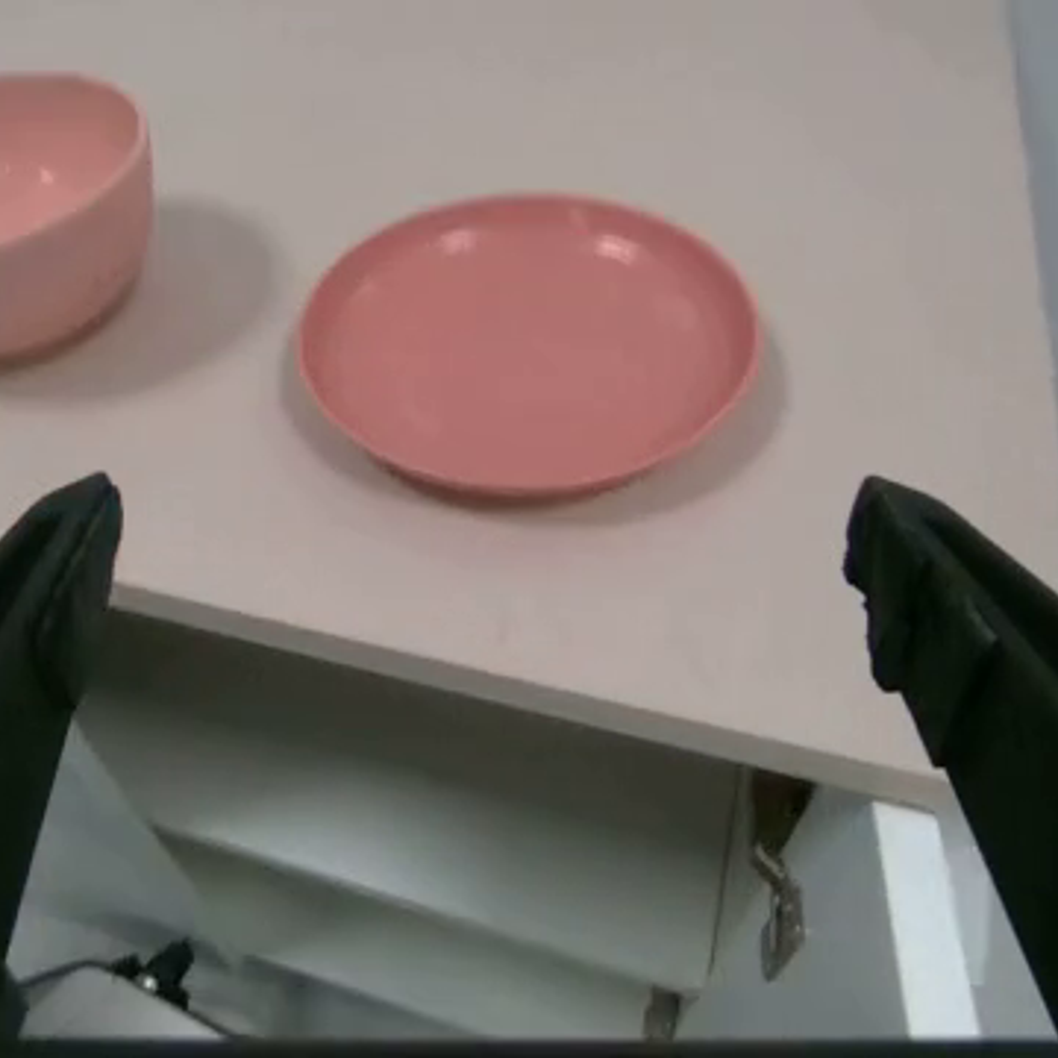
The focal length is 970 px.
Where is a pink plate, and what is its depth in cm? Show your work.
Position in the image: (530, 339)
Endpoints: (301, 345), (756, 345)
Size in pixels = 756 - 301 = 455 px
Actual size ~ 16.6 cm
Depth = focal length * actual size / size in pixels = 970 * 16.6 / 455 = 35.4 cm
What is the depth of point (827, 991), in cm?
30.0
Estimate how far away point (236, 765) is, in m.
0.67
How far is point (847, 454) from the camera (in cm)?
32.2
